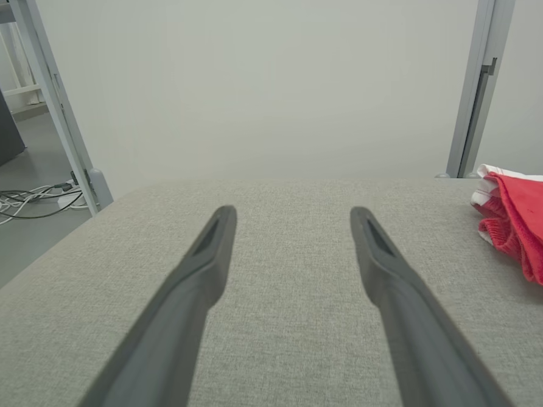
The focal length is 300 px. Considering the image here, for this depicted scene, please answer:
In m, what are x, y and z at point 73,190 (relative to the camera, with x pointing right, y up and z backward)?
(-0.871, 0.059, -1.404)

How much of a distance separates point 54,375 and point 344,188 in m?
0.348

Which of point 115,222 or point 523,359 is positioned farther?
point 115,222

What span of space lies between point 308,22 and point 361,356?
2.067 ft

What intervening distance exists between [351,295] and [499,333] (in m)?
0.106

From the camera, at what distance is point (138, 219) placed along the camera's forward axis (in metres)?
0.408

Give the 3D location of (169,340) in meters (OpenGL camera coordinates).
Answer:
(-0.020, -0.028, -0.063)

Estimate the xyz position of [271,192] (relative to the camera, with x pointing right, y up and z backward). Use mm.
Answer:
(1, 16, -425)

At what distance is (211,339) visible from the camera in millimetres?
226

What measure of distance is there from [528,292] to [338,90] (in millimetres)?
551

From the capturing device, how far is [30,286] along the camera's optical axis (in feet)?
1.046

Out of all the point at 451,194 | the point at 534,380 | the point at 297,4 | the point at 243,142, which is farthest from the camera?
the point at 243,142

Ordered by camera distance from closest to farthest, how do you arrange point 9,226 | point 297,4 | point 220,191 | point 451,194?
point 451,194, point 220,191, point 297,4, point 9,226

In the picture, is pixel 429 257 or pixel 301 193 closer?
pixel 429 257

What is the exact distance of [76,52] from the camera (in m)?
0.763

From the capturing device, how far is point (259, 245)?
314 mm

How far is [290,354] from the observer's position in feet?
0.680

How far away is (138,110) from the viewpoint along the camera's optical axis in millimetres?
809

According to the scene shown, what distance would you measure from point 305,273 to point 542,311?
0.184 m

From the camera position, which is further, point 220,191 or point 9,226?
point 9,226

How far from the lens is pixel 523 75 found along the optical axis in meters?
0.556

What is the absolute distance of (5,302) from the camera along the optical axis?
30.4cm

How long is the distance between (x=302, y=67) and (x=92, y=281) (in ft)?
1.860
